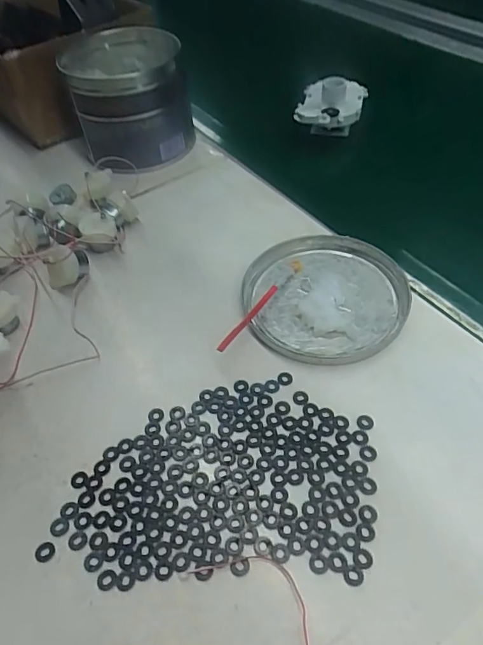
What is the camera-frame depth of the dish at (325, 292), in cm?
38.4
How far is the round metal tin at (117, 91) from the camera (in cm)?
53.1
